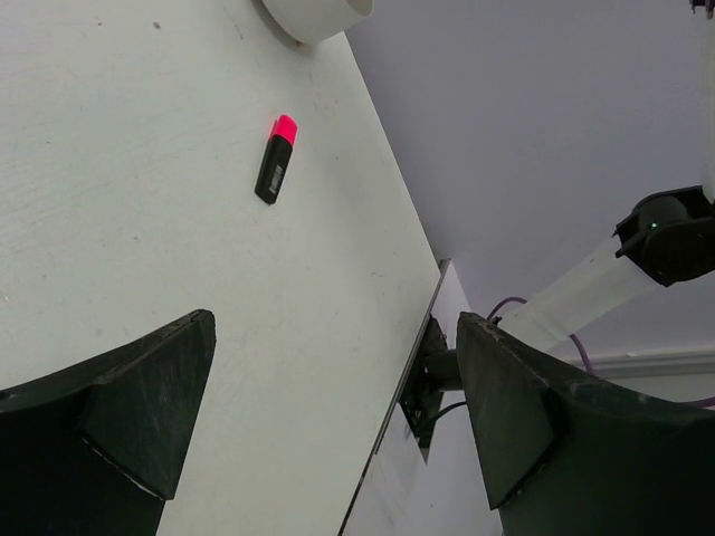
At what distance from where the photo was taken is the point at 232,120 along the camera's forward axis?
41.8 centimetres

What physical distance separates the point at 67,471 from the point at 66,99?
0.29 metres

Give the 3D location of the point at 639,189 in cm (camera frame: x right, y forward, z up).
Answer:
(47.2, 70.5, 13.5)

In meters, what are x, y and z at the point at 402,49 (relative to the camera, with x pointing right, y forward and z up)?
(0.088, 0.720, 0.367)

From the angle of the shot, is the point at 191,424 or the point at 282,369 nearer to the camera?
the point at 191,424

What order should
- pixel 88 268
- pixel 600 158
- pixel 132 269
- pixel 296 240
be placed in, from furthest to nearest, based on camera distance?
pixel 600 158 > pixel 296 240 > pixel 132 269 > pixel 88 268

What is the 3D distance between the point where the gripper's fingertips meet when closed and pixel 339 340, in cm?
35.8

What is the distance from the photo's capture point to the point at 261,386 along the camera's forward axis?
384 mm

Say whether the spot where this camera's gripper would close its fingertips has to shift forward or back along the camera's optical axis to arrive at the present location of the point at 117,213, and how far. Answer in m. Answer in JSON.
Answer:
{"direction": "forward", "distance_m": 0.151}

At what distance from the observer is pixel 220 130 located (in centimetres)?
40.2

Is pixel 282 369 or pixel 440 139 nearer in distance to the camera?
pixel 282 369

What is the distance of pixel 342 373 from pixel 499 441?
0.40 metres

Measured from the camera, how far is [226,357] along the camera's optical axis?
0.36 meters

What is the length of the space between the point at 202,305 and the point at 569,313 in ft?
1.37

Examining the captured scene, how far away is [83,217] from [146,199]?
2.04 inches

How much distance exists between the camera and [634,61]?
0.62 meters

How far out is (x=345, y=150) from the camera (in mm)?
604

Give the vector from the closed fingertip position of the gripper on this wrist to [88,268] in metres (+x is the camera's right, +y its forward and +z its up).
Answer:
(-0.160, 0.127, 0.019)

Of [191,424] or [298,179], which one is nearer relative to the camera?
[191,424]

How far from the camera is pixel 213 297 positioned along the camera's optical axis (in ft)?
1.18

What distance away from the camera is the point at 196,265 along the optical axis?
1.144 ft

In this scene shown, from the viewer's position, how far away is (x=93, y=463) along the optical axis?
0.08m

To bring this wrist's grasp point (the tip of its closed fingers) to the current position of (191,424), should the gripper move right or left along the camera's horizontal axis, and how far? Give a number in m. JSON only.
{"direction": "left", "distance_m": 0.042}

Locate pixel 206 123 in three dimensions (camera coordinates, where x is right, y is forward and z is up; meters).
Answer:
(-0.127, 0.388, 0.132)

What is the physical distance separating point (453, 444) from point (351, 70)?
62.6 centimetres

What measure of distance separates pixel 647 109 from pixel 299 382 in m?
0.64

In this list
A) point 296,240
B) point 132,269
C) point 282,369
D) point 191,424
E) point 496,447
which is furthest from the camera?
point 296,240
